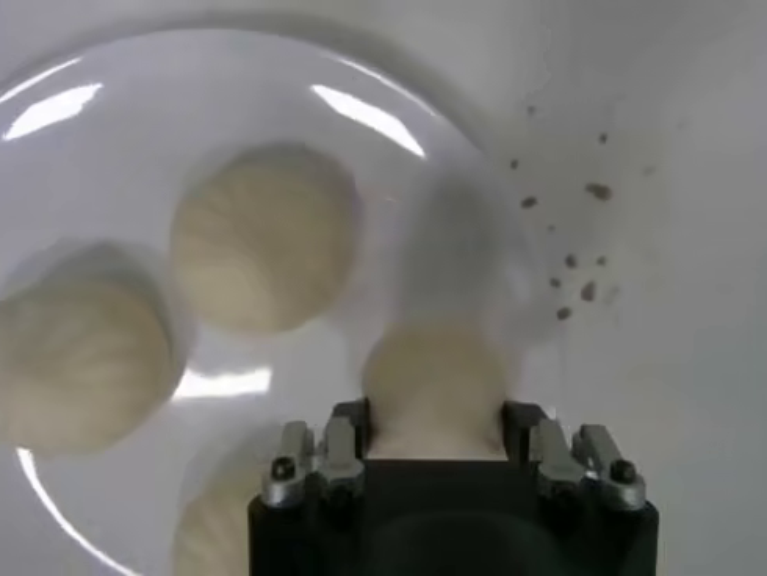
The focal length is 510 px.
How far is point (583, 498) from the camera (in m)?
0.15
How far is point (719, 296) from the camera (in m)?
0.30
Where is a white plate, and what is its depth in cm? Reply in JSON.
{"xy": [55, 180], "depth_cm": 23.5}
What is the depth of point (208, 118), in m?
0.24
